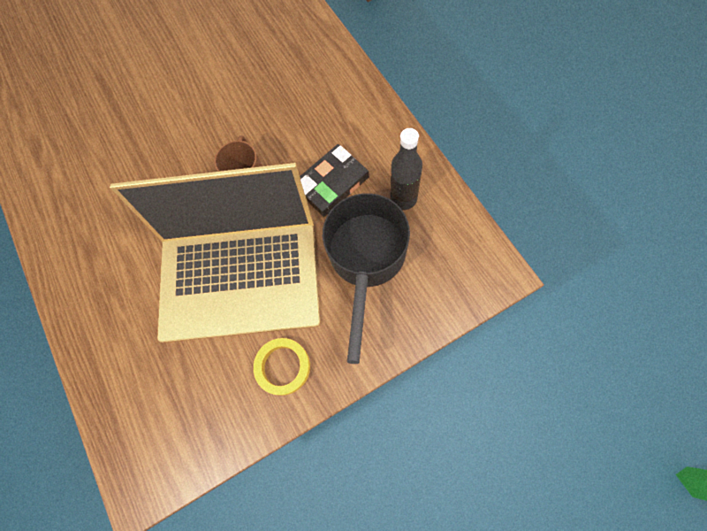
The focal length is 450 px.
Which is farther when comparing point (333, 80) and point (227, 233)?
point (333, 80)

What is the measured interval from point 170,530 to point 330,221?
145.2 centimetres

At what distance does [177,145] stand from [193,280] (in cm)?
35.3

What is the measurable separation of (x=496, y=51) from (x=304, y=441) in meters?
2.040

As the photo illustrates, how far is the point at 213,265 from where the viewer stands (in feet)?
3.148

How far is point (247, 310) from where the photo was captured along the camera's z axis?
92.4 cm

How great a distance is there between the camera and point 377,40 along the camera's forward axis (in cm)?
233.8

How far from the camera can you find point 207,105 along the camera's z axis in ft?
3.639

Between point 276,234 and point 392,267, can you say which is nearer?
point 392,267

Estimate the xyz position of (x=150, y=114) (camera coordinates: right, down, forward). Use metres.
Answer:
(-0.500, -0.371, 1.111)

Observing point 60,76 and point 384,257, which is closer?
point 384,257

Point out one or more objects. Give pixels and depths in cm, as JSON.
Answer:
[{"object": "laptop", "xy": [231, 251], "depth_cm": 96.7}, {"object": "box", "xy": [332, 179], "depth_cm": 98.7}, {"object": "pot", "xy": [366, 248], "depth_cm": 95.9}]

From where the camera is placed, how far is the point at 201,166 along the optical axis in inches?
41.50

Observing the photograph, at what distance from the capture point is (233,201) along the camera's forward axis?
0.871 metres

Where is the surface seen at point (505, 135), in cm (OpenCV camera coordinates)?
(70.9, -60.6, 211.0)

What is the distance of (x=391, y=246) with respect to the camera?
95.7 cm

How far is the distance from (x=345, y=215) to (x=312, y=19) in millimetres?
587

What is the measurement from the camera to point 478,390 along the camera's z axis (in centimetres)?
175.6
